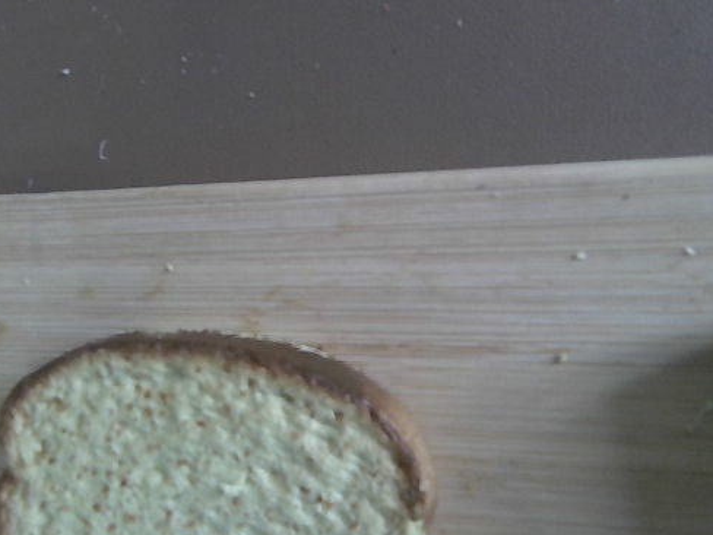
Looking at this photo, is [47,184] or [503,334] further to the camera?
[47,184]

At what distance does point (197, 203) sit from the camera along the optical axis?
15.9cm

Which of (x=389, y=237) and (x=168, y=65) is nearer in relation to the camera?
(x=389, y=237)

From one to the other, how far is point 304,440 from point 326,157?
0.070 m

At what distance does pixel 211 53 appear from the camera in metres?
0.173

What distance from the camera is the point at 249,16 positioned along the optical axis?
170 mm

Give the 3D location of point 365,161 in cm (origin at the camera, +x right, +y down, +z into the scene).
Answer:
(0.2, -2.6, 16.8)

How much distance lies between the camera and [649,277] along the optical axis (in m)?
0.141

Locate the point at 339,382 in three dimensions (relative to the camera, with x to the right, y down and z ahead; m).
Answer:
(-0.004, 0.024, 0.143)

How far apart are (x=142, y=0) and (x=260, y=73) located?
3.8 centimetres

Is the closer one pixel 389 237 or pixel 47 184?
pixel 389 237

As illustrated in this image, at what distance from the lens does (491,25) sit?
0.159 meters

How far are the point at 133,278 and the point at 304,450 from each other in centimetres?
6.1

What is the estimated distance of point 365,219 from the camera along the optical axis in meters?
0.152

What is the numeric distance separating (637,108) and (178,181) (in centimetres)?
11.4

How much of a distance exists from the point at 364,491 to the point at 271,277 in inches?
2.05

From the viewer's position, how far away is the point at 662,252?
140 mm

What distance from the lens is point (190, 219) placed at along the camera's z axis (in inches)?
6.31

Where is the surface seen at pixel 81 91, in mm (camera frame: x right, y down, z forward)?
(-75, -48, 181)

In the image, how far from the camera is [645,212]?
0.140 metres

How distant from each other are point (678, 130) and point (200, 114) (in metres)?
0.114
